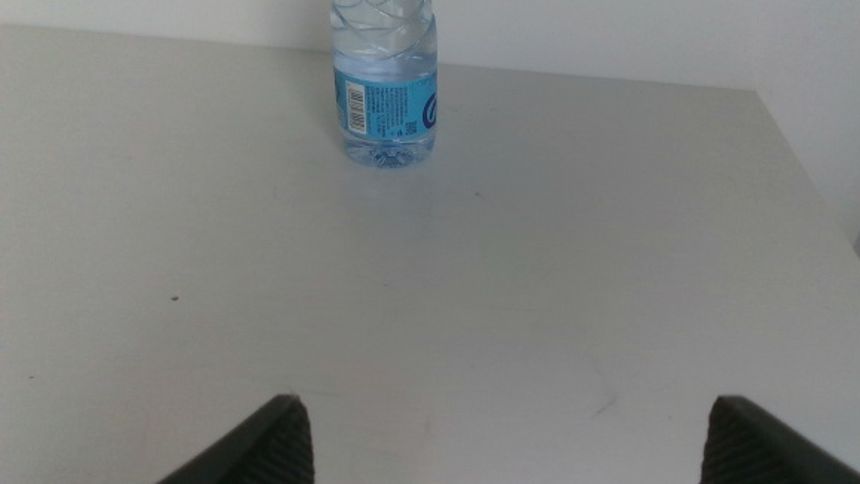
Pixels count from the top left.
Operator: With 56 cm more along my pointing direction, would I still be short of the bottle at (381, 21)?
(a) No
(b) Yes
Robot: (a)
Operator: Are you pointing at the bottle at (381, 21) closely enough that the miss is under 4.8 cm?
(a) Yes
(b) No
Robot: (b)
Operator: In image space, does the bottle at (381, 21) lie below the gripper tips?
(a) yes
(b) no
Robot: (b)
